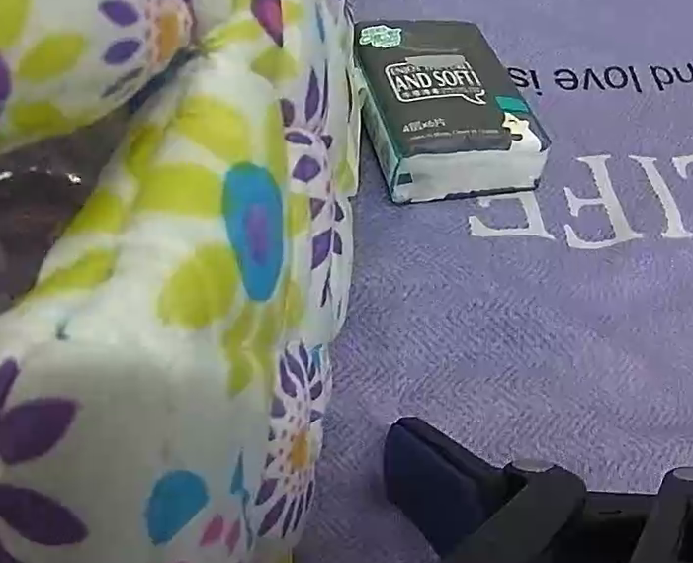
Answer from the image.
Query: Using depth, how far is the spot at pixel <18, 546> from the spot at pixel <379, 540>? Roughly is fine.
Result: Roughly 9cm.
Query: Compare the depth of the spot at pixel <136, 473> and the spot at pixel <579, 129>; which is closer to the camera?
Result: The spot at pixel <136, 473> is the nearer one.
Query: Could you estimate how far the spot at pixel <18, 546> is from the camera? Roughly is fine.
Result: About 6cm from the camera.
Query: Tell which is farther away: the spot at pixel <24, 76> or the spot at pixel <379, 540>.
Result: The spot at pixel <379, 540> sits farther back.
